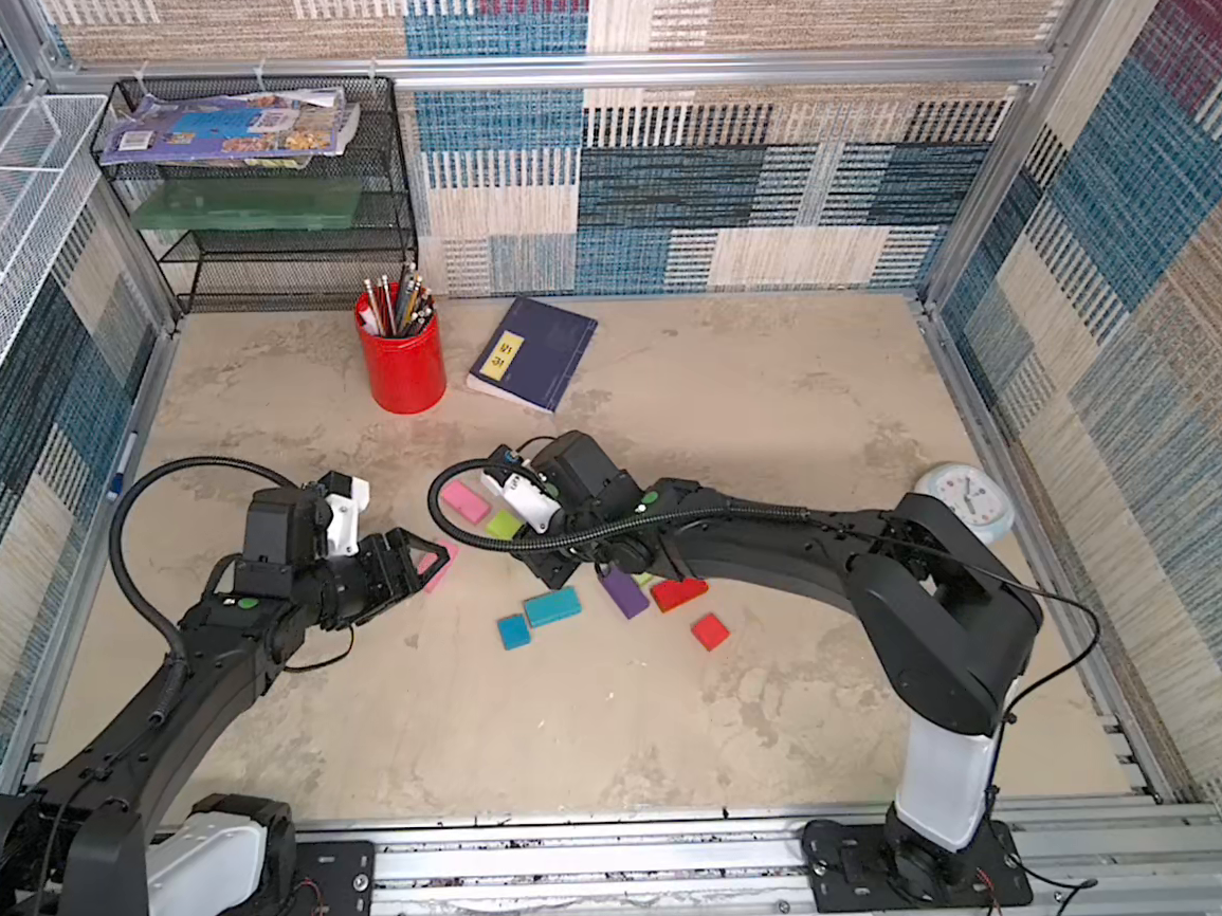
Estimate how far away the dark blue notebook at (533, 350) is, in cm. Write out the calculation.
Endpoints: (486, 331), (580, 370)
Real size ≈ 14.9 cm
Apparent size = √((580 − 486)² + (370 − 331)²) = 102 px
Focal length ≈ 800 px
Depth = focal length × real size ÷ apparent size = 800 × 14.9 ÷ 102 = 116.9 cm
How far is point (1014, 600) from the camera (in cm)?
51.7
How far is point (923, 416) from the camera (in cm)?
110.9
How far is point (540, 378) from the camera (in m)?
1.13
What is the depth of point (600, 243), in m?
1.20
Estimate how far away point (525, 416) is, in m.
1.10
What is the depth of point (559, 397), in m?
1.12
